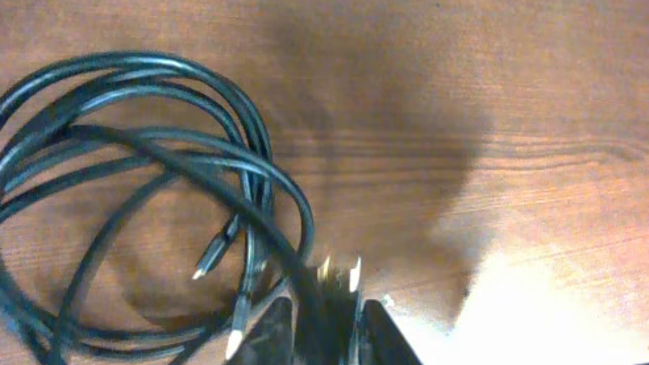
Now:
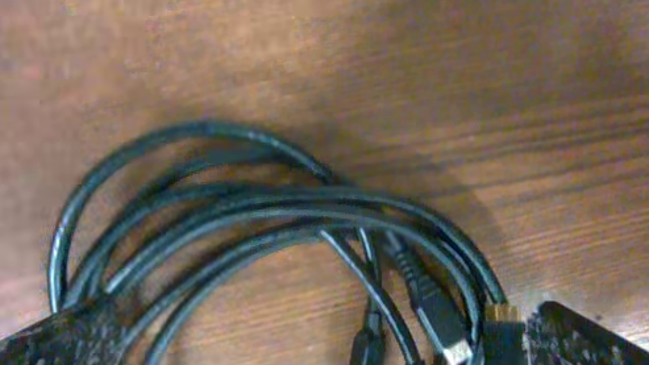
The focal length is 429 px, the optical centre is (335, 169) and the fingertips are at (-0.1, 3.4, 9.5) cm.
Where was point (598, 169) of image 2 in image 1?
[386, 174]
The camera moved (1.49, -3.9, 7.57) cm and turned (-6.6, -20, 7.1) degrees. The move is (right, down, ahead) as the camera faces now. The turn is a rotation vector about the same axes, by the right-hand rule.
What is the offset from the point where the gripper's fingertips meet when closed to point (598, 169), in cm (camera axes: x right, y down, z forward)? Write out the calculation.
In image 1: (386, 174)
Lens distortion: small
Without the rotation = (386, 174) rotated by (6.6, 20, -7.1) degrees = (549, 105)
Shift in y = 105 - 169 = -64 px
Pixels from centre = 105 - 169 = -64 px
Depth = (focal length × move down - pixels from centre × move ahead) / shift = (429 × (-3.9) - (-64) × 7.57) / (-64) = (-1673.1 - (-484.48)) / (-64) = -1188.62 / (-64) = 18.6 cm
Right of the camera = (x - centre x) × depth / focal length = (598 - 335) × 18.6 / 429 = 11.4 cm
Down from the camera = (y - centre y) × depth / focal length = (169 - 169) × 18.6 / 429 = 0.0 cm
Offset = (right, down, depth) - fingertips = (11.4, 0.0, 18.6) - (-0.1, 3.4, 9.5) = (11.5, -3.4, 9.1) cm
Between the fingers? no
